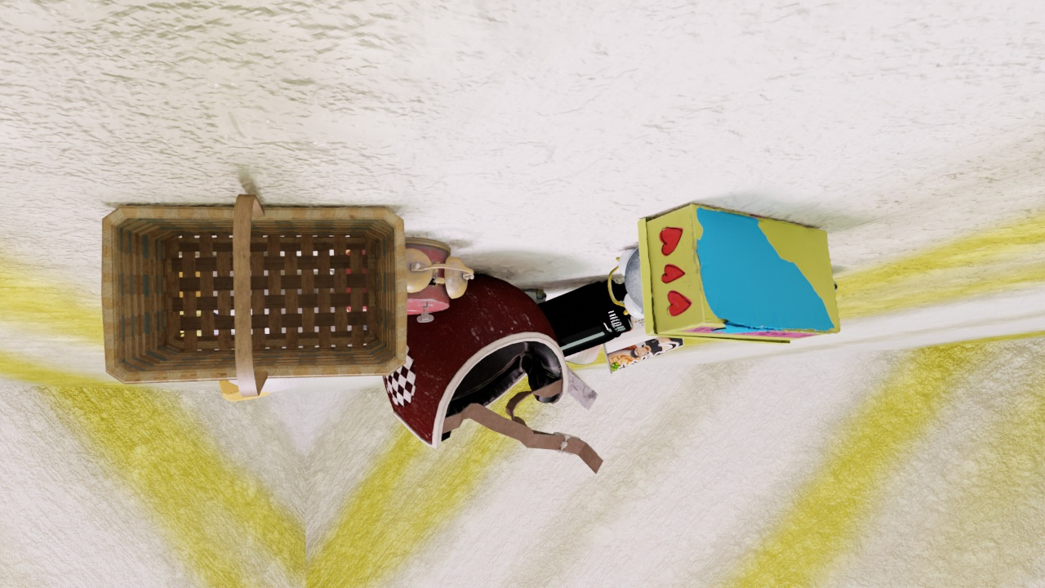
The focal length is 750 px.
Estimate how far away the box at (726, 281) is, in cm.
76.5
